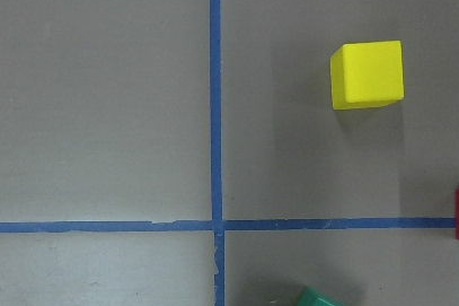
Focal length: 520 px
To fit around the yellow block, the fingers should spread 5.8 centimetres.
